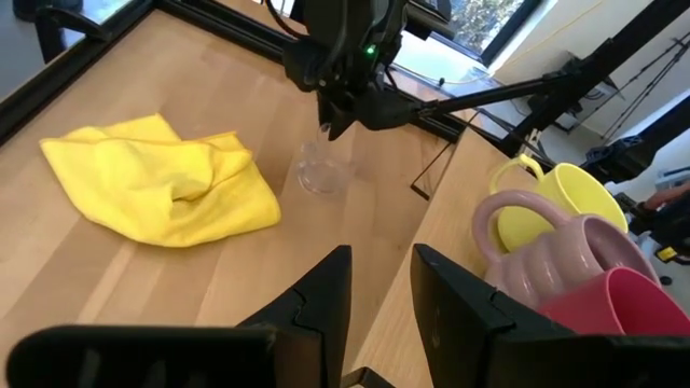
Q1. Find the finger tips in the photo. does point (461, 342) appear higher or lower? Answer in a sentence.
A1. In the photo, point (461, 342) appears lower than the finger tips.

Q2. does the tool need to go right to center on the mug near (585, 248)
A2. yes

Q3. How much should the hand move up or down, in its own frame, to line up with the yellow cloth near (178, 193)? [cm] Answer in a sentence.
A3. The TCP, moving up or down in the end effector's frame to center on the yellow cloth near (178, 193), needs to go 6.5 centimetres down.

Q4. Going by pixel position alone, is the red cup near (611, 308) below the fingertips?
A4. Yes.

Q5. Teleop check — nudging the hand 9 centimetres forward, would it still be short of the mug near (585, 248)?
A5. yes

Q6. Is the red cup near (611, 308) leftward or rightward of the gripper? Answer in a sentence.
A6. For alignment with the red cup near (611, 308), the direction of travel is right.

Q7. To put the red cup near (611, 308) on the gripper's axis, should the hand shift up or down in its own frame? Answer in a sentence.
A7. In gripper coordinates, the vertical direction toward the red cup near (611, 308) is down.

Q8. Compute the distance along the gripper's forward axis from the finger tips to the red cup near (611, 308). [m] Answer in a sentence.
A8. The remaining forward travel before the fingers are even with the red cup near (611, 308) is 0.049 metres.

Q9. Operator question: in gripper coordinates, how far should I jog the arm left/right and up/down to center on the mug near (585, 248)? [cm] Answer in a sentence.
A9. To center the mug near (585, 248) on the tool axis, the gripper moves 15.9 centimetres right and 6.3 centimetres down.

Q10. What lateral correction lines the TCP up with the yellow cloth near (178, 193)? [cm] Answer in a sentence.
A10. Compared with the fingertips, the yellow cloth near (178, 193) sits off to the side by 18.8 centimetres left.

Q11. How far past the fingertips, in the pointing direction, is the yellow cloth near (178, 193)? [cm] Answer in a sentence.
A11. For the fingertips to be even with the yellow cloth near (178, 193), the arm must advance 24.5 centimetres.

